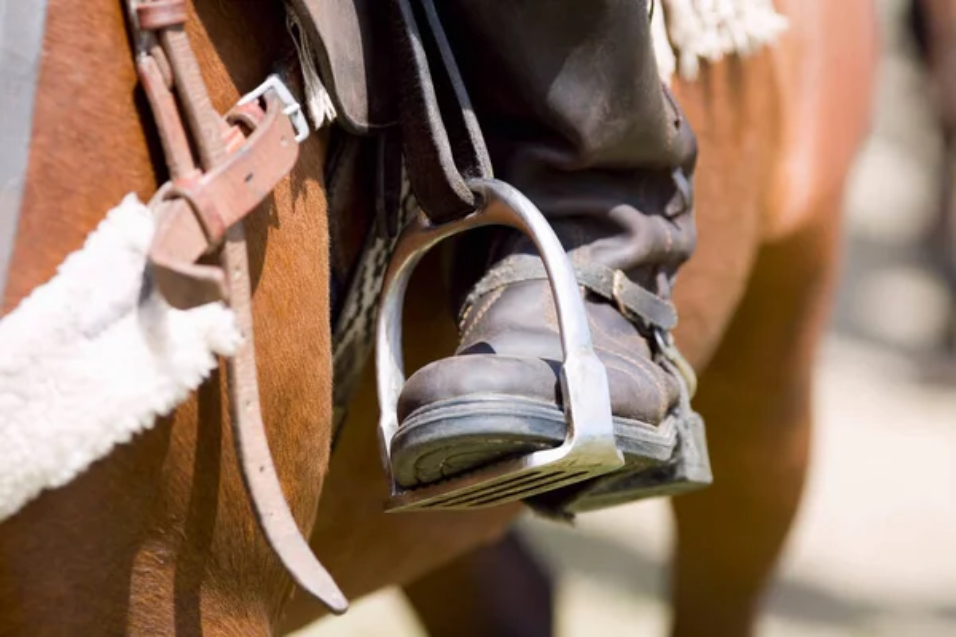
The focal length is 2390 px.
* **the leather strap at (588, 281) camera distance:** 123 centimeters
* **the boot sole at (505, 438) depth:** 112 centimeters
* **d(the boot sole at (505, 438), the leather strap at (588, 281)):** 14 centimeters
